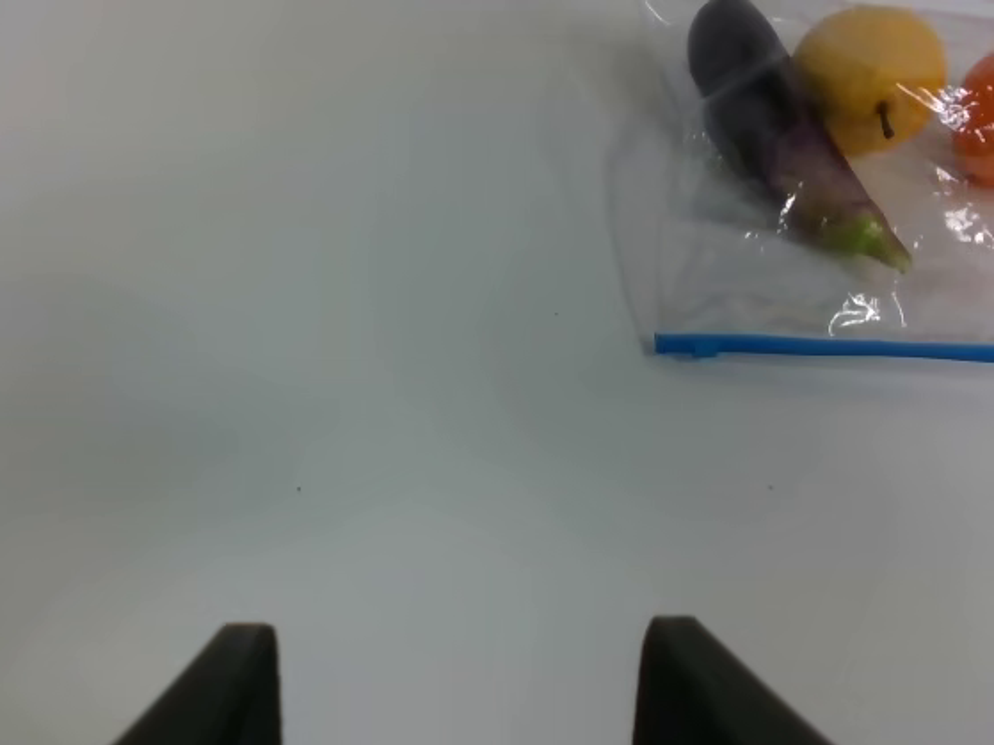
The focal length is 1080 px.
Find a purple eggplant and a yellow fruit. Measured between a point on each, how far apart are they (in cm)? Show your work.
Purple eggplant: at (763, 120), depth ≈ 53.9 cm
Yellow fruit: at (873, 61), depth ≈ 53.4 cm
Difference across the image ≈ 5.9 cm
Depth difference = 53.9 - 53.4 = 0.5 cm
Distance = √(difference across the image² + depth difference²) = √(5.9² + 0.5²) = 5.9 cm
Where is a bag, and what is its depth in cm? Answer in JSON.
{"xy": [751, 244], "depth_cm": 51.4}
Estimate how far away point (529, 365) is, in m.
0.449
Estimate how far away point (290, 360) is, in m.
0.435
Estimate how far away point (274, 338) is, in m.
0.440
